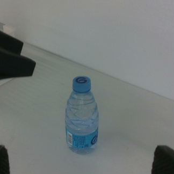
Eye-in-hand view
1. Could you estimate how far the bottle located at (82, 115) is from the camera?
Judging by eye, the bottle located at (82, 115) is 43.7 centimetres from the camera.
2. Before grasping the bottle located at (82, 115), should you move the gripper right?
yes
